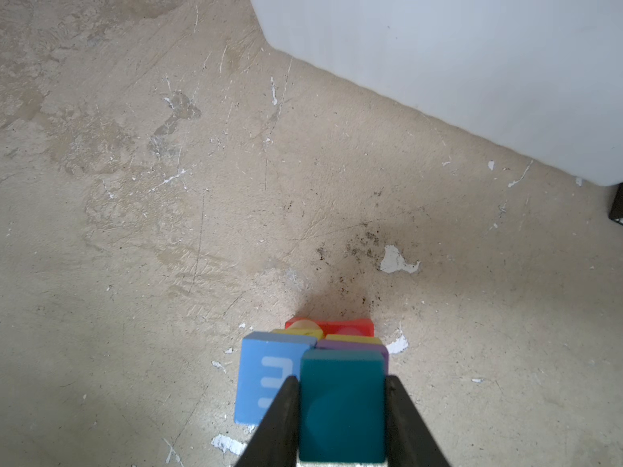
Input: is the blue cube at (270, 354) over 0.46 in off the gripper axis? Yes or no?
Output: yes
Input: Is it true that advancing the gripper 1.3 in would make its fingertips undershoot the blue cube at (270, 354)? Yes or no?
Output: no
